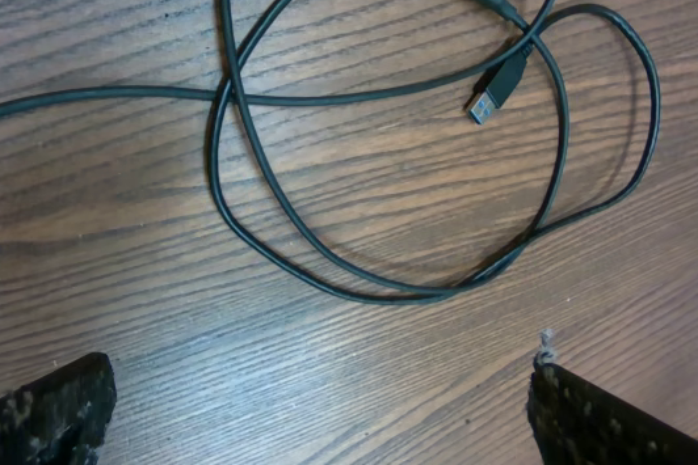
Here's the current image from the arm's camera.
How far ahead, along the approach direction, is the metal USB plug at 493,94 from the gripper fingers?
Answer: 15.9 cm or so.
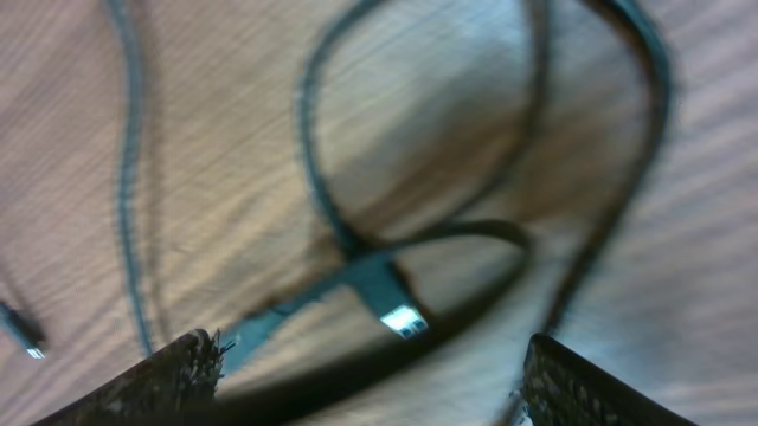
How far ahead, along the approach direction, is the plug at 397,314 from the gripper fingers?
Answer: 4.2 cm or so.
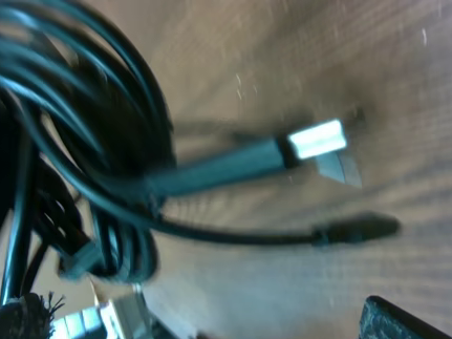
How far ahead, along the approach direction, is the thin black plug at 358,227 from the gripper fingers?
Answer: 8.8 cm or so.
